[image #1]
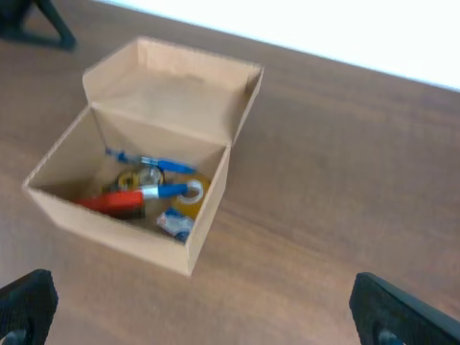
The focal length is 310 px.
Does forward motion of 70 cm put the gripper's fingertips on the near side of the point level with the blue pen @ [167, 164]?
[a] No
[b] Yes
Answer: [a] No
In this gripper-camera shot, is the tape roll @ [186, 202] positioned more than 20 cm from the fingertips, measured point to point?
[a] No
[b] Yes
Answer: [b] Yes
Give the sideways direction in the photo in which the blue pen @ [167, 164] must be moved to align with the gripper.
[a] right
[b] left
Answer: [a] right
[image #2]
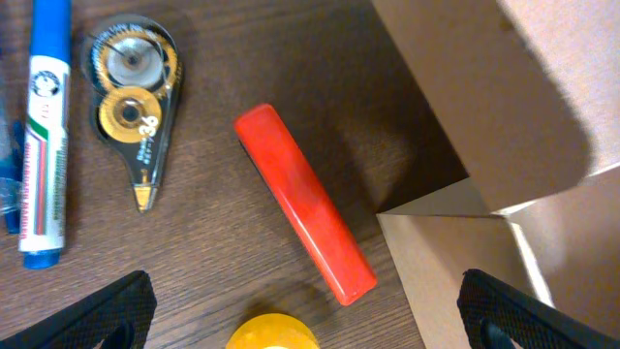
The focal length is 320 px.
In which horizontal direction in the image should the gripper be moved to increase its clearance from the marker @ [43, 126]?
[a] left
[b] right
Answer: [b] right
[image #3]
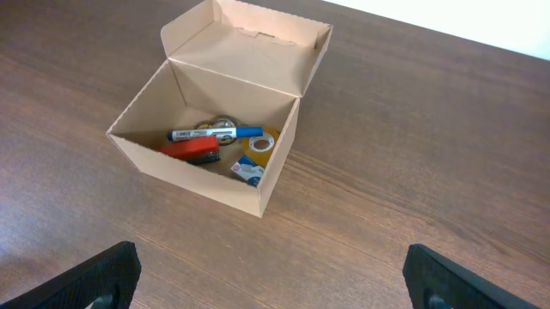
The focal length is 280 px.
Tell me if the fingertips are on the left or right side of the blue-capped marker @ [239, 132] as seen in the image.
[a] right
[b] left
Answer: [a] right
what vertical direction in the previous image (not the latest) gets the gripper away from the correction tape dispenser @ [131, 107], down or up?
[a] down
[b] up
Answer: [a] down
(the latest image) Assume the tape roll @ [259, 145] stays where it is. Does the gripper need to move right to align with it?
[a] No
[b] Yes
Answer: [a] No
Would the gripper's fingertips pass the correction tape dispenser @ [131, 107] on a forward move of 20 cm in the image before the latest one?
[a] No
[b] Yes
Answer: [b] Yes
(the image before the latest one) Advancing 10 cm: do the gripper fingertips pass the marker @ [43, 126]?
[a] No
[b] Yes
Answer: [b] Yes
